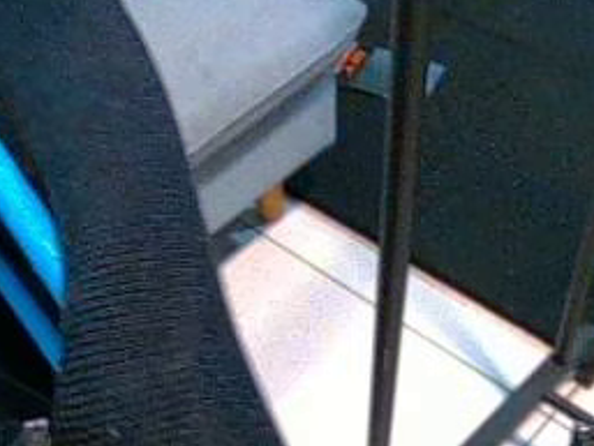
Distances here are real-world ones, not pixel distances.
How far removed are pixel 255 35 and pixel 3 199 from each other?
0.859 meters

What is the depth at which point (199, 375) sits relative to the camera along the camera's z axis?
120 mm

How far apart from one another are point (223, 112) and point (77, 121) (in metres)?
0.802

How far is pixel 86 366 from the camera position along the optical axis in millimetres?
114

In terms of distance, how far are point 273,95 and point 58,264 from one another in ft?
2.796

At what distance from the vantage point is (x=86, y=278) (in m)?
0.120

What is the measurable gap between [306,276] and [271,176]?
168 millimetres

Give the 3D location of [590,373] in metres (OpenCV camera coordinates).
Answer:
(0.314, 0.162, 1.016)

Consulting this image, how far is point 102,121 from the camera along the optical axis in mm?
137

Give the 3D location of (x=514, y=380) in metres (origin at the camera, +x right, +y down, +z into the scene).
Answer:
(0.244, 0.178, 1.063)

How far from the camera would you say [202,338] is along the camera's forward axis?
12.2 cm

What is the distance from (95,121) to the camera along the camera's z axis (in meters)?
0.137

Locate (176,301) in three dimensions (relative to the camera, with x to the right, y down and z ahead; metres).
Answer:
(-0.016, 0.010, 0.123)

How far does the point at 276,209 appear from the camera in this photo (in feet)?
4.064

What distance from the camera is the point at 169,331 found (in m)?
0.120

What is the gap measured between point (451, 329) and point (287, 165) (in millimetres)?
273

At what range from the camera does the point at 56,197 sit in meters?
0.131
